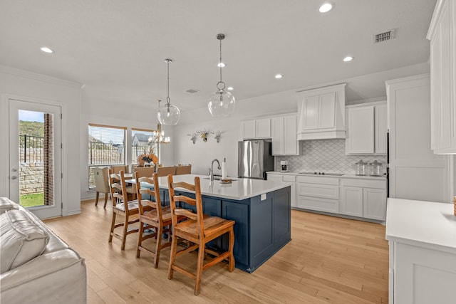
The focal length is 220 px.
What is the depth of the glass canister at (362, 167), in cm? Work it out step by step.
Endpoints: (361, 159), (361, 175)
Physical size ≈ 33.6 cm
Size in pixels = 175 − 159 = 16 px
Depth = focal length × physical size / size in pixels = 220 × 33.6 / 16 = 462.0 cm
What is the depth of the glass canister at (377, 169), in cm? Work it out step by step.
Endpoints: (376, 160), (376, 176)
Physical size ≈ 33.8 cm
Size in pixels = 176 − 160 = 16 px
Depth = focal length × physical size / size in pixels = 220 × 33.8 / 16 = 464.7 cm
